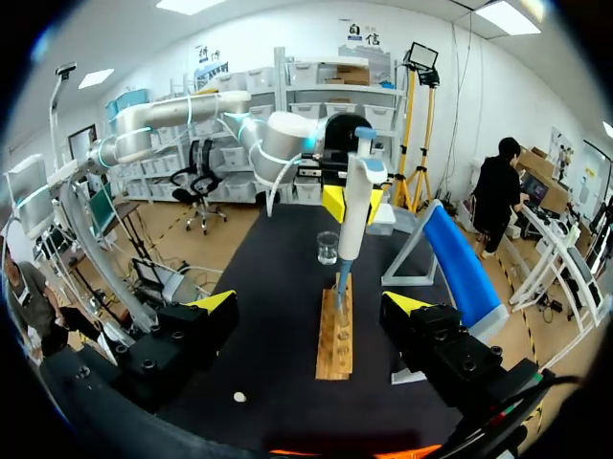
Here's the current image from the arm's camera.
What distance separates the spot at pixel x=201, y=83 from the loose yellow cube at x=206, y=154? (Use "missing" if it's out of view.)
missing
Tell me the distance between the camera and the upright pipette. (Use "missing" if it's out of view.)
Close to 19.6 centimetres.
what's the real distance the spot at pixel x=453, y=142 to the spot at pixel x=239, y=133
Around 256.6 centimetres, point to point.
What's the camera-distance offset of the spot at pixel x=170, y=225 beyond the spot at pixel x=232, y=100?
My estimate is 158.5 centimetres.
